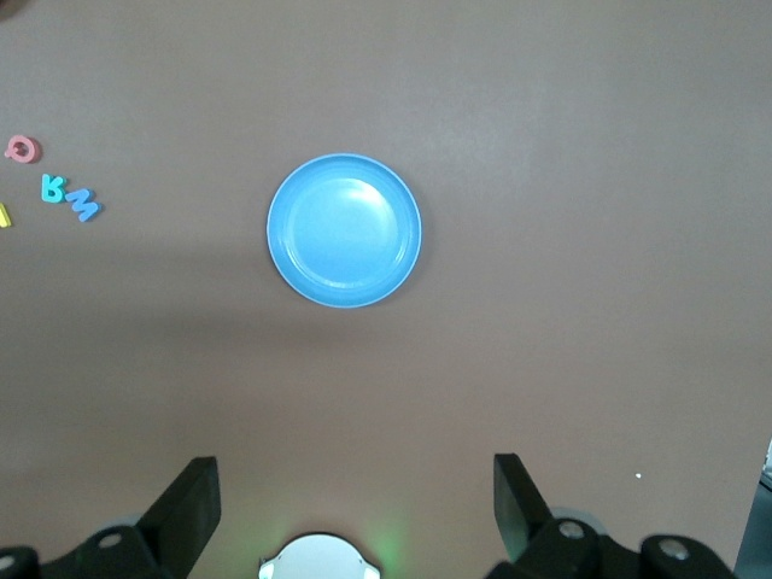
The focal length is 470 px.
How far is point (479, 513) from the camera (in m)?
0.72
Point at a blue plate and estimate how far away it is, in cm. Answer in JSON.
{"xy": [344, 217], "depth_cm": 61.1}
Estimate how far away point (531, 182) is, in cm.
61.2
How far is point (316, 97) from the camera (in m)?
0.58
